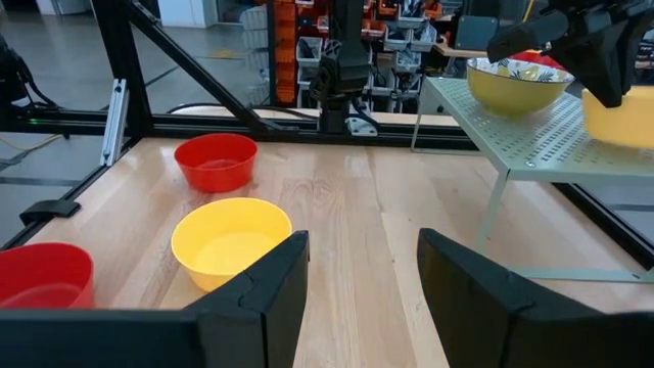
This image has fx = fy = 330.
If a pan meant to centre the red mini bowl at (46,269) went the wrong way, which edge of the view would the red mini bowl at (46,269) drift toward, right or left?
Left.
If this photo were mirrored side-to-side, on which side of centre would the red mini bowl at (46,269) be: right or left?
Right.
